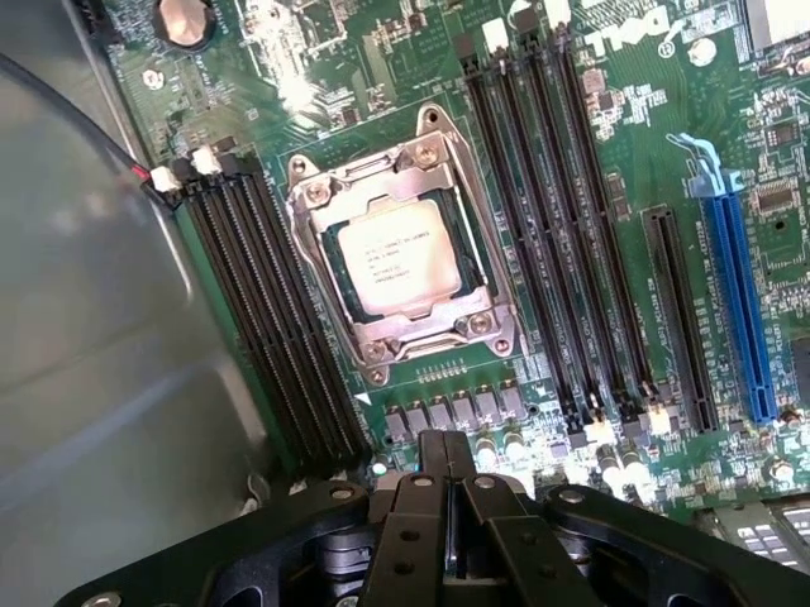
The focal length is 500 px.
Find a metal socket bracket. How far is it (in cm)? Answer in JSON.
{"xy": [411, 333], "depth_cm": 20.8}
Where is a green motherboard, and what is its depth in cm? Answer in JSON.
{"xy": [595, 190], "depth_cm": 18.3}
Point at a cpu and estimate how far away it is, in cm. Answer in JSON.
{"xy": [395, 257], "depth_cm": 19.9}
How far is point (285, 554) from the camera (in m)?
0.091
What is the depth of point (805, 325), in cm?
18.6
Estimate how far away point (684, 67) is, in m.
0.170
